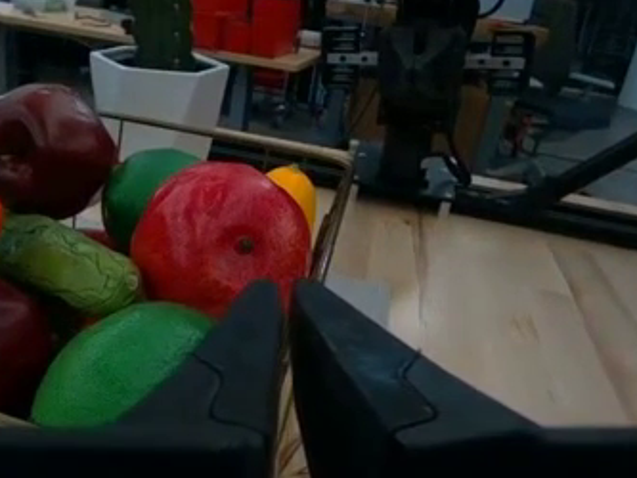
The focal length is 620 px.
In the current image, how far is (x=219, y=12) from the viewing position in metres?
2.212

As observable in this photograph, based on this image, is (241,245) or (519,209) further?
(519,209)

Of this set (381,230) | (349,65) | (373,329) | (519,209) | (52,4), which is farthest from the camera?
(52,4)

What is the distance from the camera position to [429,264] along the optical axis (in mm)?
618

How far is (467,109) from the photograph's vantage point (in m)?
2.845

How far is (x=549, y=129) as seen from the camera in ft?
12.315

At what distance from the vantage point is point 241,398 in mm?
65

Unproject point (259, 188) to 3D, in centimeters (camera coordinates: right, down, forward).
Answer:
(-2.5, -2.1, 25.5)

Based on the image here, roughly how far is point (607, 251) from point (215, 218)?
2.005 feet

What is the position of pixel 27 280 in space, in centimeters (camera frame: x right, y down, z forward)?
(-12.5, 1.8, 25.2)

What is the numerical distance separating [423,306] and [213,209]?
0.328m

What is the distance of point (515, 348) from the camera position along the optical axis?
50.3 cm

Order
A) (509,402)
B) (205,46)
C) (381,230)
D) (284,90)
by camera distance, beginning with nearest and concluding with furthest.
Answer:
(509,402) → (381,230) → (205,46) → (284,90)

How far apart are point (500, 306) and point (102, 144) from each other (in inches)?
14.83

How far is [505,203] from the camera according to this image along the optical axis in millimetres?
764

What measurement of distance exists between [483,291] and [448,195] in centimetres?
19.6

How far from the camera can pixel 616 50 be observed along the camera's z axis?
5.174 metres

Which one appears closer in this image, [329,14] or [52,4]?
[329,14]

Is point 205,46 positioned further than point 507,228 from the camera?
Yes

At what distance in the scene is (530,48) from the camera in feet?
1.898

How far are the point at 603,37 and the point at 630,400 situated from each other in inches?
212.10

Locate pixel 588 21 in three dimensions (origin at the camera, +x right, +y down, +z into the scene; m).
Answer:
(2.124, -1.736, 5.133)

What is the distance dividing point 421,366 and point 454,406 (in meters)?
0.010
